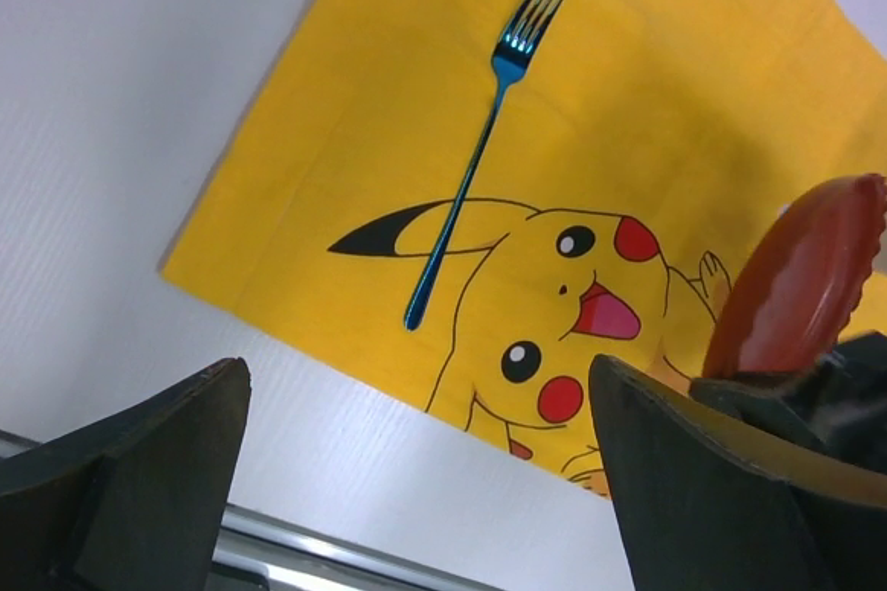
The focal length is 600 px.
the yellow cloth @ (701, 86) sideways correction ... right: 18.7 cm
the fork left or right of hand ... right
end effector advance needed to reach the fork ... 25.5 cm
estimated depth of the yellow cloth ... 39.0 cm
